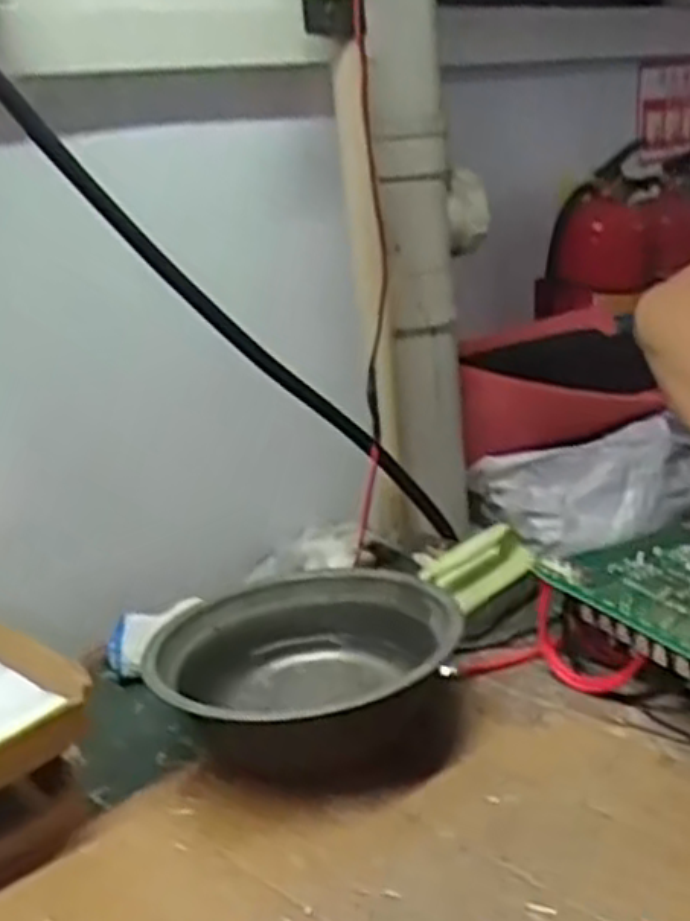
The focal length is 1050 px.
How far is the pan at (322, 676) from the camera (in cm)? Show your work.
Opposite edges: (141, 680), (463, 625)
Physical size ≈ 20.5 cm
Size in the image = sqrt((463 - 141)^2 + (680 - 625)^2) = 327 px
Depth = focal length * physical size / size in the image = 1050 * 20.5 / 327 = 65.8 cm
